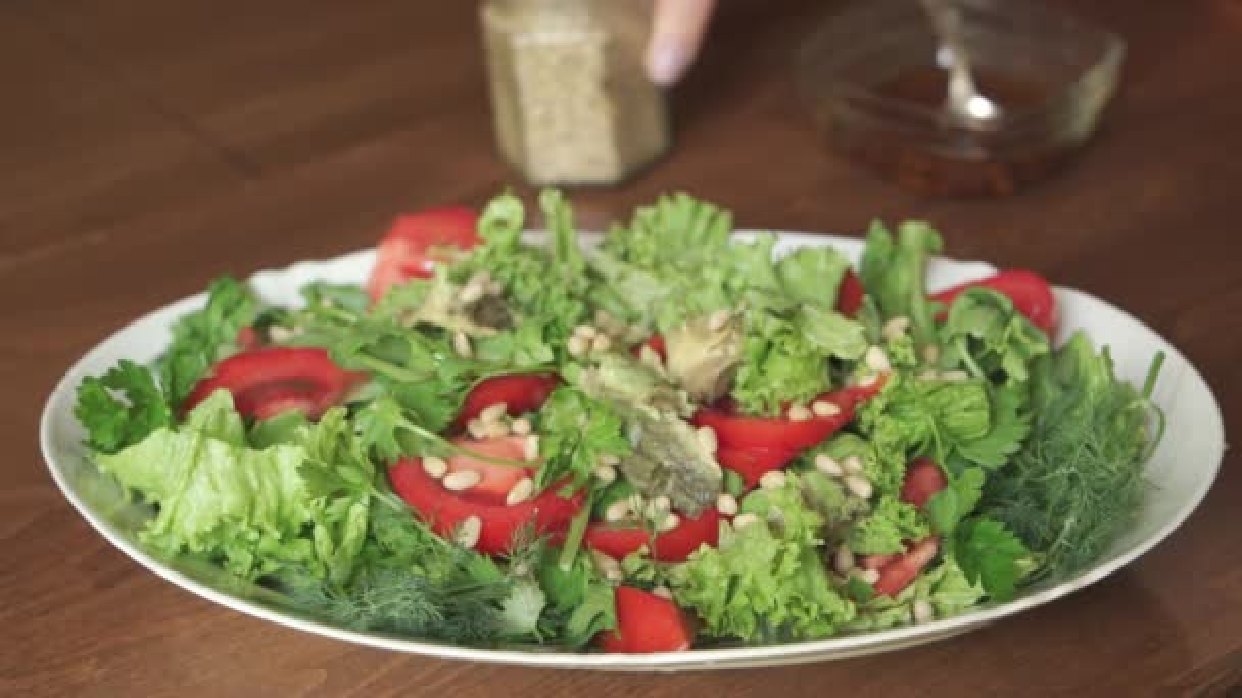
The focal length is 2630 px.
- Does the red tomato wedge at <481, 507> fit in 0.01 m of space side to side? Yes or no?
= no
- distance camera the red tomato wedge at <481, 507>
I need it in m. Roughly is fine.
= 0.76
